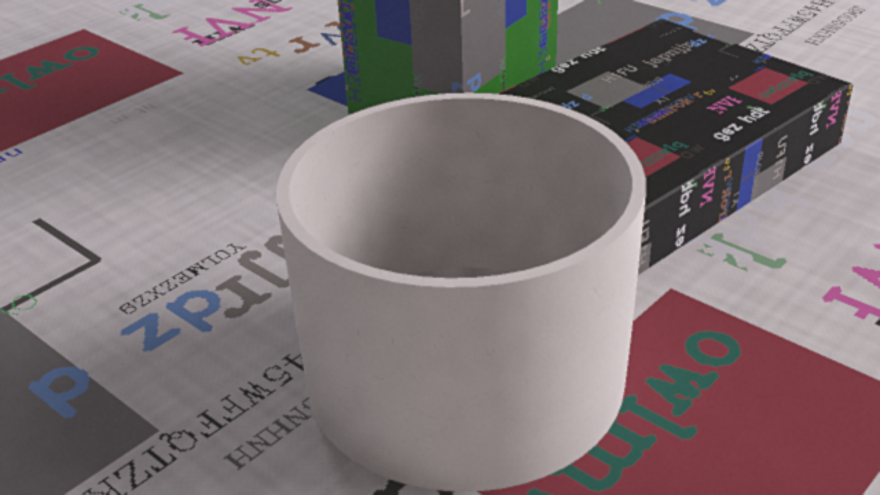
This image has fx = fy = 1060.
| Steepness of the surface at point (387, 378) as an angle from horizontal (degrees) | 89 degrees |
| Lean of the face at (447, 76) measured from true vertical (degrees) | 0 degrees |
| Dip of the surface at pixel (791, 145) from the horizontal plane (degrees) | 90 degrees |
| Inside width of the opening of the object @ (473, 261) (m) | 0.10 m |
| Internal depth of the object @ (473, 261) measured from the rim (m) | 0.07 m |
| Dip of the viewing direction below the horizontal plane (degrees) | 35 degrees |
